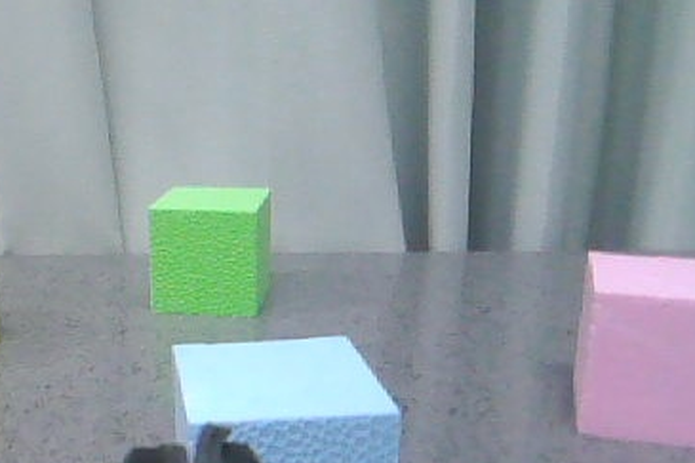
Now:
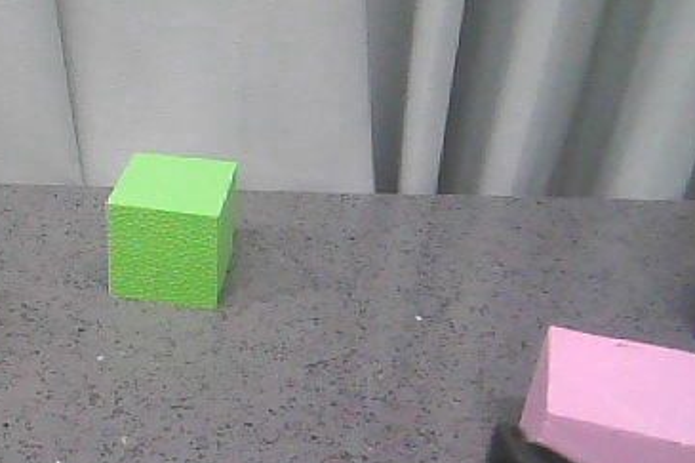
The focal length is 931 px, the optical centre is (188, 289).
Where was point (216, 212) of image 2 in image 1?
[252, 209]
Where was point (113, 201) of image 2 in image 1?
[154, 210]
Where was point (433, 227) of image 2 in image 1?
[467, 269]
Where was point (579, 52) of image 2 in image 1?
[589, 116]
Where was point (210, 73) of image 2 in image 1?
[243, 138]
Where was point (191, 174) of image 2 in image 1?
[228, 195]
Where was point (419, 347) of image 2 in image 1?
[463, 334]
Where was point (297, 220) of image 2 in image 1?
[333, 267]
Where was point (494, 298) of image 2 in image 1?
[534, 305]
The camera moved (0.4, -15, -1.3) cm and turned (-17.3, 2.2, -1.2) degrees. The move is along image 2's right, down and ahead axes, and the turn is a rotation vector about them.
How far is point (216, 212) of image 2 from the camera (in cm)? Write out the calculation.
Match in image 1: (252, 209)
Lens distortion: small
Corrected for the turn = (252, 209) rotated by (17.3, -2.2, 1.2) degrees = (224, -90)
Parallax in y = -90 - 212 = -302 px
Pixels from centre = -90 - 289 = -379 px
Depth = (focal length · move down - pixels from centre · move ahead) / parallax = (931 · (-15) - (-379) · (-1.3)) / (-302) = (-13965 - 492.7) / (-302) = -14457.7 / (-302) = 47.9 cm
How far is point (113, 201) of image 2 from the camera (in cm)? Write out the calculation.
Match in image 1: (154, 210)
Lens distortion: small
Corrected for the turn = (154, 210) rotated by (17.3, -2.2, 1.2) degrees = (119, -92)
Parallax in y = -92 - 201 = -293 px
Pixels from centre = -92 - 289 = -381 px
Depth = (focal length · move down - pixels from centre · move ahead) / parallax = (931 · (-15) - (-381) · (-1.3)) / (-293) = (-13965 - 495.3) / (-293) = -14460.3 / (-293) = 49.4 cm
